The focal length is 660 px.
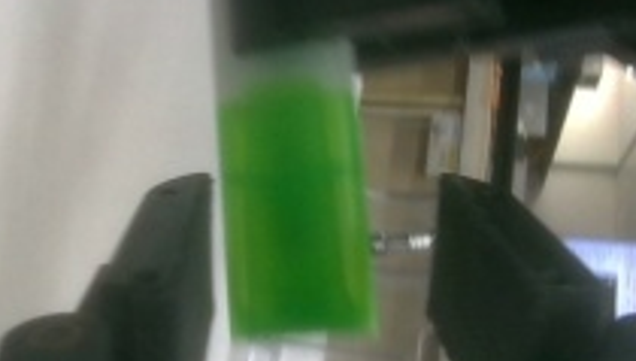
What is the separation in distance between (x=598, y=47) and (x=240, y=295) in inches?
3.53

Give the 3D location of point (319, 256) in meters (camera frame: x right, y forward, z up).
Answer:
(0.000, 0.086, -0.010)

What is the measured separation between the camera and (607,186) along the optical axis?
409.1cm

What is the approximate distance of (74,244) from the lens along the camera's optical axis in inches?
7.27

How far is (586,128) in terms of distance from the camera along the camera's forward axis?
13.719 feet

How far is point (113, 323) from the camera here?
0.070 meters

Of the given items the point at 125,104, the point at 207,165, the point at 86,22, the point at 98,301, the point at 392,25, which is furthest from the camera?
the point at 207,165

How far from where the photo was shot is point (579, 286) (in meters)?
0.073

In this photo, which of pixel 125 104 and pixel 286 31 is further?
pixel 125 104

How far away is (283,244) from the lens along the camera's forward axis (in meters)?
0.086

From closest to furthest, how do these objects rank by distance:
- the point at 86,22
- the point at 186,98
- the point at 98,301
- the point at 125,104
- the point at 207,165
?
the point at 98,301
the point at 86,22
the point at 125,104
the point at 186,98
the point at 207,165

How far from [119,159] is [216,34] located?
0.412 ft

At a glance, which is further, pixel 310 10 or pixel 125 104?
pixel 125 104

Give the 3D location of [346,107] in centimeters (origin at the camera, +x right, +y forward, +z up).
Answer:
(0.4, 8.8, 1.0)

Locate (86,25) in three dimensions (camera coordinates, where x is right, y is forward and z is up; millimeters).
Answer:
(-67, 184, 44)

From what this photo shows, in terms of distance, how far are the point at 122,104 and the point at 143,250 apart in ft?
0.454

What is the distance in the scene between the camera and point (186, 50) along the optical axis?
0.804 feet

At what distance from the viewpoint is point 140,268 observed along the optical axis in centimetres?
7.3

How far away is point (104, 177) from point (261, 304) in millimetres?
128

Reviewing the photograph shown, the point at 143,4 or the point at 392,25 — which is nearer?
the point at 392,25

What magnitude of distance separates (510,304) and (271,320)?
0.099ft

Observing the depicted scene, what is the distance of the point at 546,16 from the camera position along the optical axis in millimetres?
122

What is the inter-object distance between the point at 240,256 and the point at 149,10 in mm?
153
